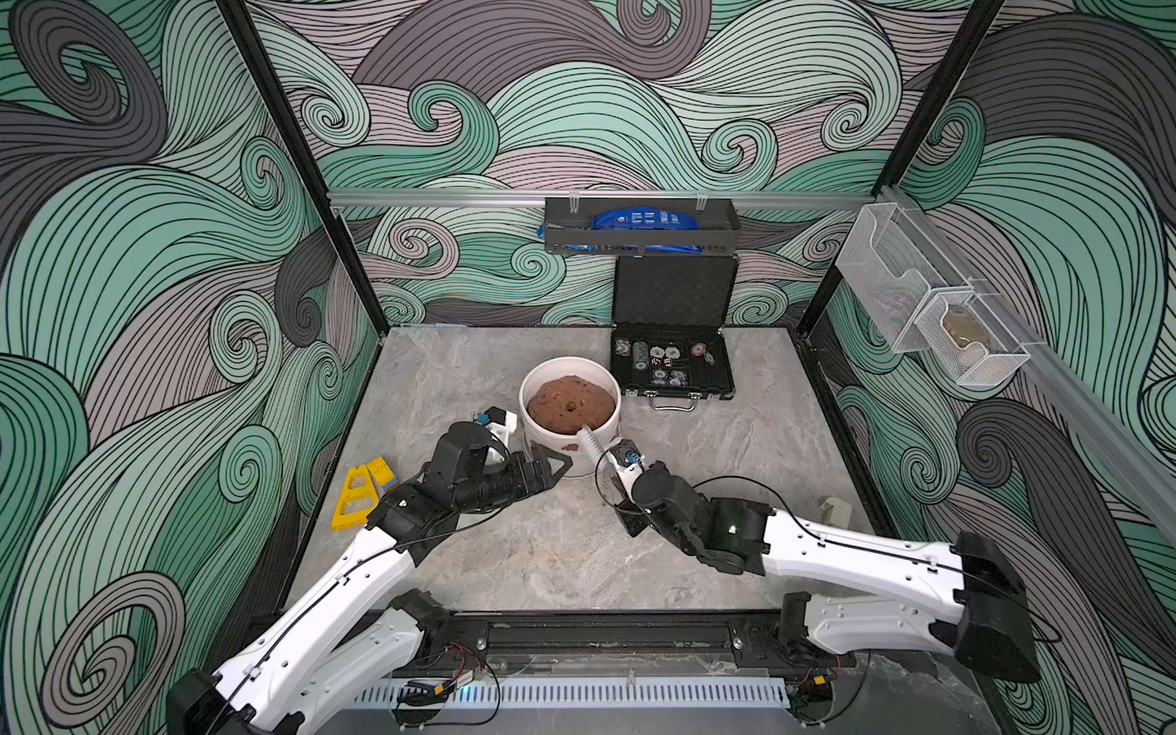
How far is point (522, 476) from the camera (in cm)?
63.1
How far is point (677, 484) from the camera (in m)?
0.545
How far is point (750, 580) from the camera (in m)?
0.817
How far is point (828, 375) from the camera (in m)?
1.184
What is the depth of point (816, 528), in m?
0.501
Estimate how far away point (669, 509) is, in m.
0.547
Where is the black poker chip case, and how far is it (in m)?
(668, 342), 1.185 m
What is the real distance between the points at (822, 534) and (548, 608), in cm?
49.8
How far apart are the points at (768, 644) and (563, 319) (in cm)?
86.4
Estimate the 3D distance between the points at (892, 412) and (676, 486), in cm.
68.5
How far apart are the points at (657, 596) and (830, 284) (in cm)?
86.8
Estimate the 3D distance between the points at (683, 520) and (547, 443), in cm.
34.6
